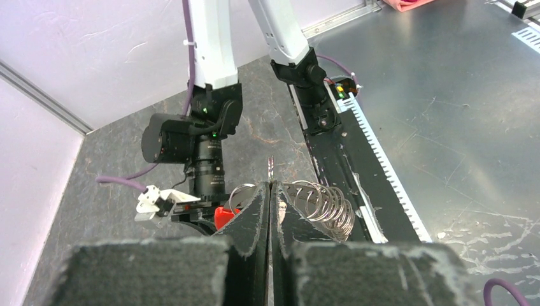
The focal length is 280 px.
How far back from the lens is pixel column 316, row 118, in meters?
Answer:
Estimated at 0.594 meters.
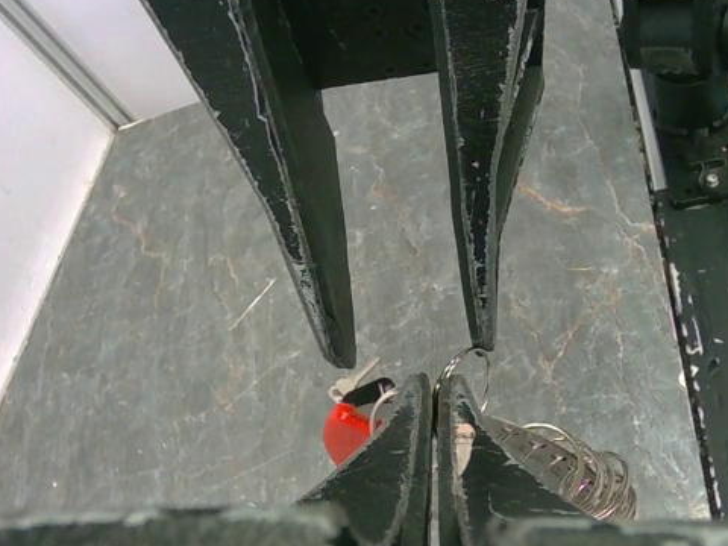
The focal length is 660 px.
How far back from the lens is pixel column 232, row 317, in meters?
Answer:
Estimated at 0.674 meters.
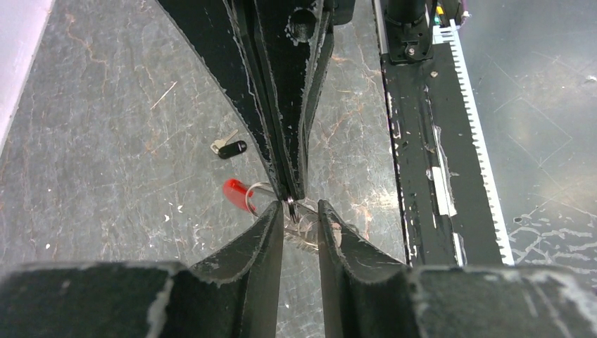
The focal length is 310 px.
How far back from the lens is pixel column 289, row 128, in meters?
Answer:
Estimated at 0.109 meters.
